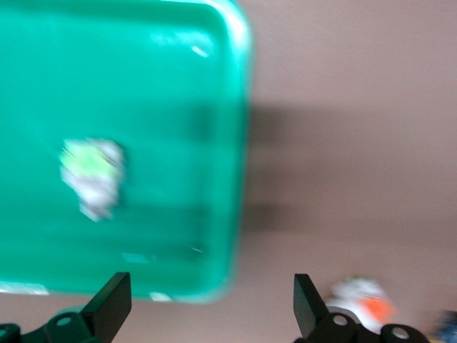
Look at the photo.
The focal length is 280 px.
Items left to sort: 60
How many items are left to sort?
There are 60 items left to sort.
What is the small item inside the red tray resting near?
The tray is green, not red.
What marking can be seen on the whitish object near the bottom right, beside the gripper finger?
an orange patch
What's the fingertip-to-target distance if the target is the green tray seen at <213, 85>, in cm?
around 14.5 cm
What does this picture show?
A blurry view of a green tray holding a small white and light green item on a brownish surface, with two dark gripper fingers at the bottom and a few other small items at the lower right.
